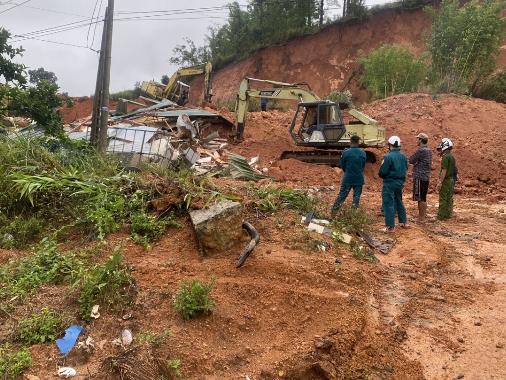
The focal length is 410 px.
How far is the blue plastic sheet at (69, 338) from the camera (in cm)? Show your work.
Endpoints: (82, 327), (60, 351)
True size ≈ 25.3 cm
Size in the image = √((82 − 60)² + (351 − 327)²) = 33 px
Depth = focal length × true size / size in the image = 410 × 25.3 / 33 = 314.3 cm
